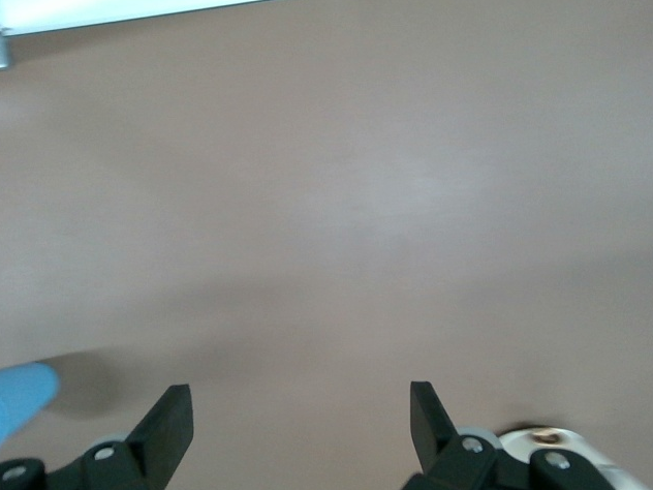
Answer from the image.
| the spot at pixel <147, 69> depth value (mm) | 509 |
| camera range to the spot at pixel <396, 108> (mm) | 524 |
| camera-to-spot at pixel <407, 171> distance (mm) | 527 |
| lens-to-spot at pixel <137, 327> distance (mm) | 515 |
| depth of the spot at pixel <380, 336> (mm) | 529 |
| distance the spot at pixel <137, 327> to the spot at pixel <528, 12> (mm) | 660 |
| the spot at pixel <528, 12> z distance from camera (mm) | 527 |
